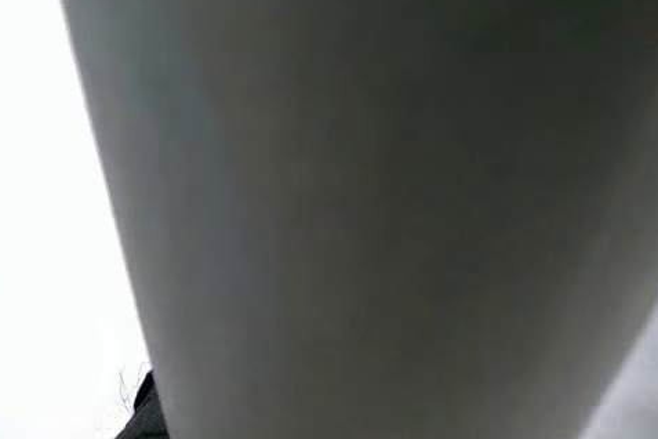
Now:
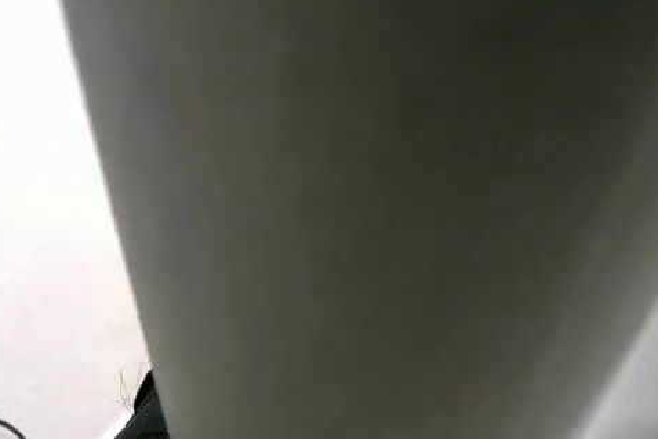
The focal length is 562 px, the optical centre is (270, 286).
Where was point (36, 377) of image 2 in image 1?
[7, 409]
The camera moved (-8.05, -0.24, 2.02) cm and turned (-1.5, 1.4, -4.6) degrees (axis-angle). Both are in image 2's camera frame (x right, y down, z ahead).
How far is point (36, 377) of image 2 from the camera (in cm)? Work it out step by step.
Same point in image 1: (7, 409)
Lens distortion: small
Without the rotation = (7, 409) rotated by (1.5, -1.4, 4.6) degrees = (-17, 373)
Parallax in x = -17 - 36 = -53 px
Pixels from centre = -17 - 270 = -287 px
Depth = (focal length * move right - pixels from centre * move ahead) / parallax = (562 * (-8.05) - (-287) * 2.02) / (-53) = (-4524.1 - (-579.74)) / (-53) = -3944.36 / (-53) = 74.4 cm
